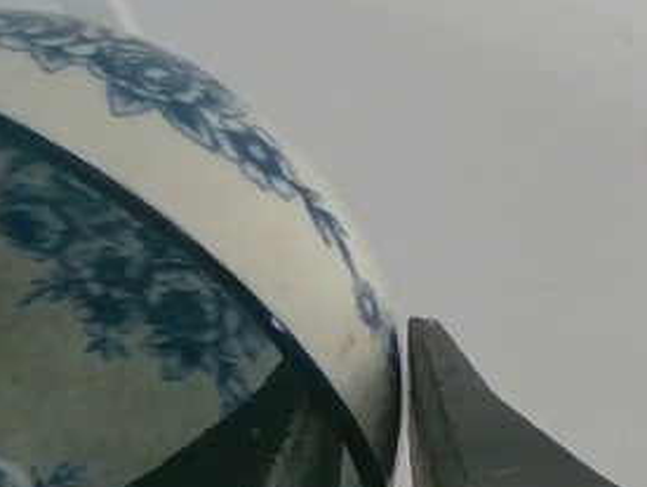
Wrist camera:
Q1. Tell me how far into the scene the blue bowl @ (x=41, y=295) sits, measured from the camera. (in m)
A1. The blue bowl @ (x=41, y=295) sits about 0.174 m away.

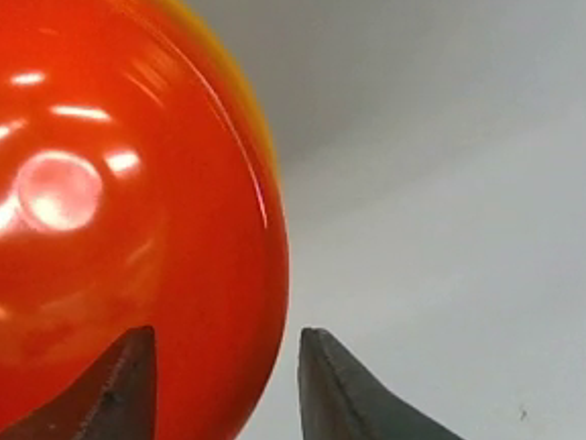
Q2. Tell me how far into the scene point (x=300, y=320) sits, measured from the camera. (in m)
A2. Point (x=300, y=320) sits about 0.234 m away.

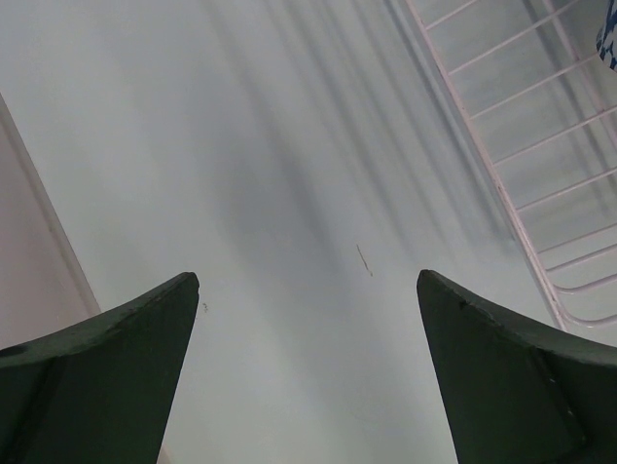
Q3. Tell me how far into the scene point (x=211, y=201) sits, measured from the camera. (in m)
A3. Point (x=211, y=201) sits about 0.288 m away.

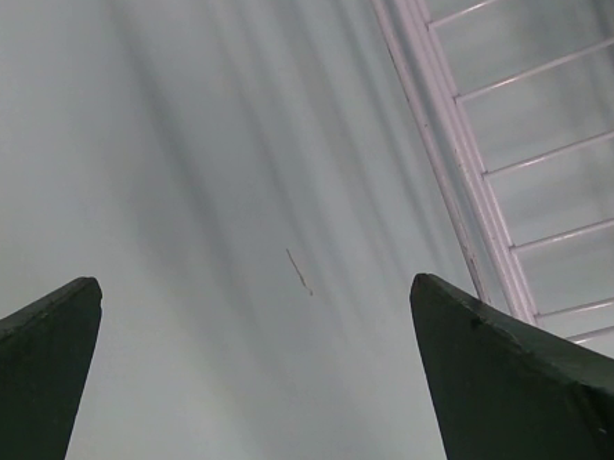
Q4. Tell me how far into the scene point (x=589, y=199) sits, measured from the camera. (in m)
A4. Point (x=589, y=199) sits about 0.203 m away.

